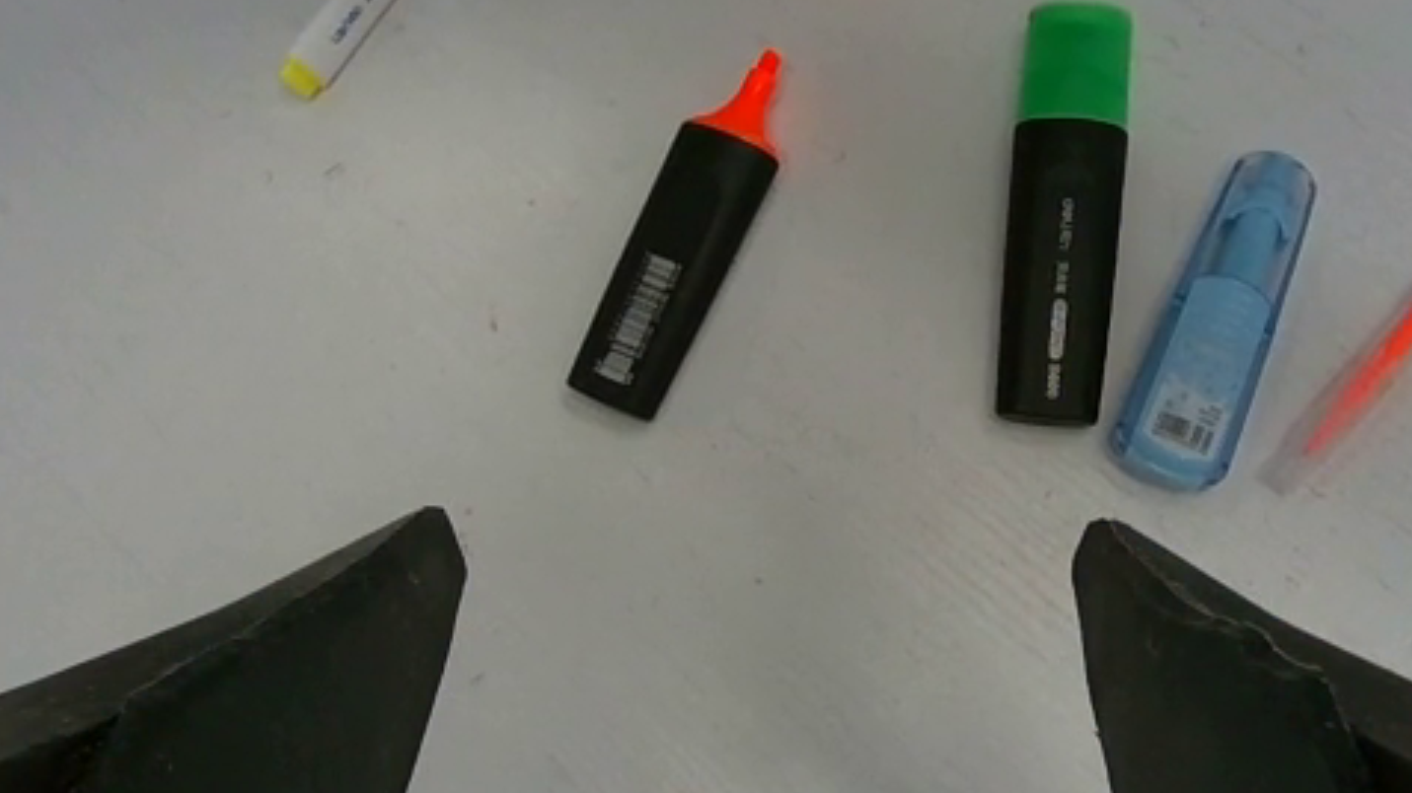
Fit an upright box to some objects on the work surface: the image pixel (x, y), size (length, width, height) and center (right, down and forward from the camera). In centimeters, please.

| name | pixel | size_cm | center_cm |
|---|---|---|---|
| black green highlighter | [1070, 137] | [10.3, 2.7, 1.6] | [8.6, -4.4, 27.5] |
| black orange highlighter | [717, 173] | [9.7, 2.5, 1.6] | [-0.2, -4.1, 29.3] |

